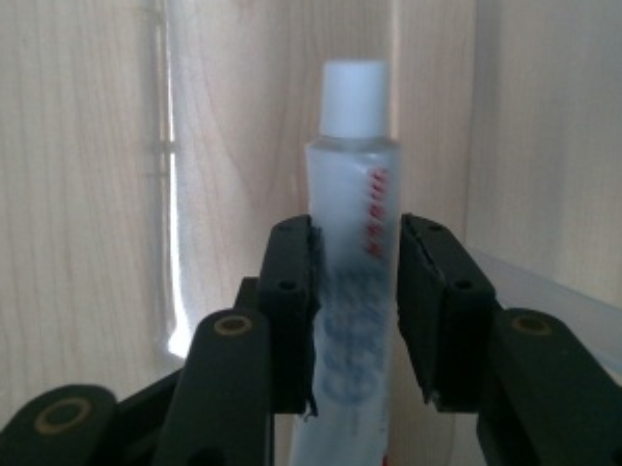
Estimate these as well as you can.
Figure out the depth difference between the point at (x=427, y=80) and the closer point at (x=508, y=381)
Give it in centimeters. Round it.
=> 7
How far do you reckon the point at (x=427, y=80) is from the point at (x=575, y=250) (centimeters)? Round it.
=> 8
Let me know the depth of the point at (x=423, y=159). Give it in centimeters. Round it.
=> 14
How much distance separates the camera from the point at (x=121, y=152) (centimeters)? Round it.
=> 13
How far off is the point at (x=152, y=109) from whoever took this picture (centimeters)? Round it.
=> 13
